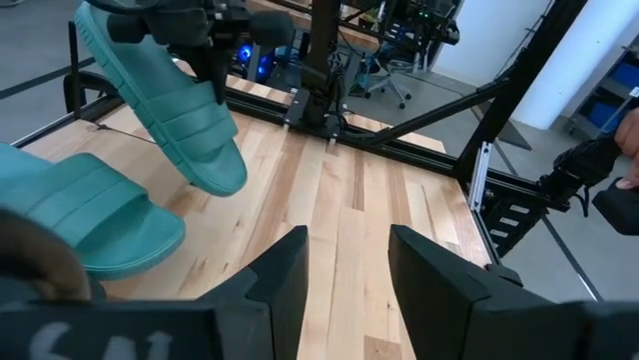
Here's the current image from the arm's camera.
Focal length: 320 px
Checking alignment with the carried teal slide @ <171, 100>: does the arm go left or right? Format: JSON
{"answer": "left"}

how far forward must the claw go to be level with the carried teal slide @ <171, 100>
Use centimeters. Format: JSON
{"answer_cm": 24.9}

